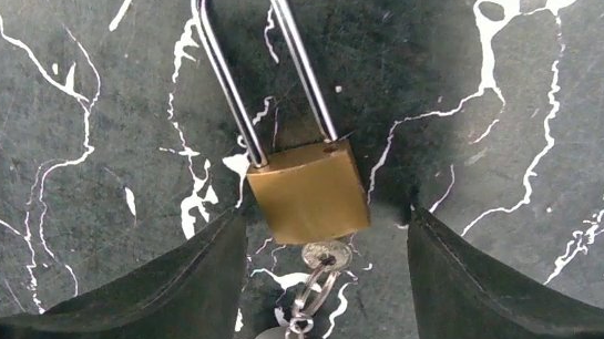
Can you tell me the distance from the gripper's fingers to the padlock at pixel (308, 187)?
1.8 cm
